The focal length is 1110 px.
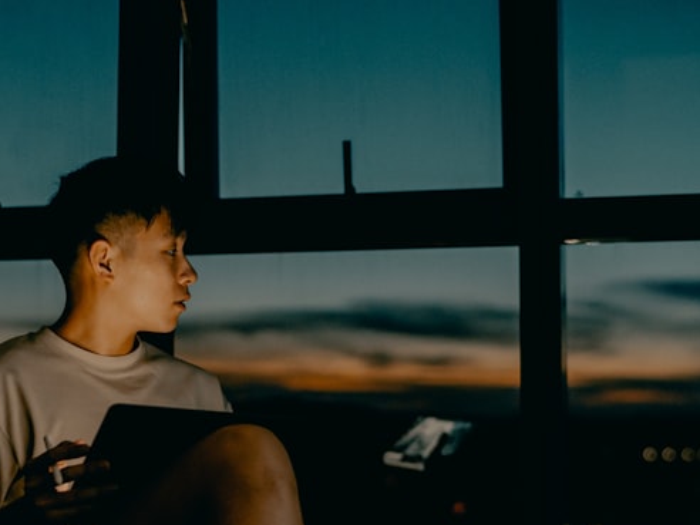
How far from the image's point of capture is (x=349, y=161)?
242 cm

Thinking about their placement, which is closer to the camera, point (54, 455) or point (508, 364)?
point (54, 455)

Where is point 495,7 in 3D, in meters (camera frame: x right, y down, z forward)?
(0.31, -0.54, 2.41)

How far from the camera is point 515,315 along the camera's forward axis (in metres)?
2.31

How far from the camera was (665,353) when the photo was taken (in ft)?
7.62

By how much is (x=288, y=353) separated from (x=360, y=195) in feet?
1.28

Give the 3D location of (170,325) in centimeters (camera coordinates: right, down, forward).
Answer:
(-29, 10, 181)

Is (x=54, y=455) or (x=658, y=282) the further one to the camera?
(x=658, y=282)

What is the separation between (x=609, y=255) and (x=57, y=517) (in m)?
1.33

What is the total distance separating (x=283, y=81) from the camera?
8.20 feet

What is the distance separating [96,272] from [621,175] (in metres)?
1.15

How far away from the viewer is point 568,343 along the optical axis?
2.31 meters

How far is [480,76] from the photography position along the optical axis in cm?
240

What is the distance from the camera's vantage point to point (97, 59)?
2.52m

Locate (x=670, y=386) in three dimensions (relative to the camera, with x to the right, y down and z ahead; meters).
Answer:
(0.66, 0.26, 2.32)

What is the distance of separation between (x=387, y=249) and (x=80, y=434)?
867mm

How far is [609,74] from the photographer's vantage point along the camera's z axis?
7.90ft

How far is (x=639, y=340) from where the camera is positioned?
232cm

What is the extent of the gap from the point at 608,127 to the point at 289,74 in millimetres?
703

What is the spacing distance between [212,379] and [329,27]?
942mm
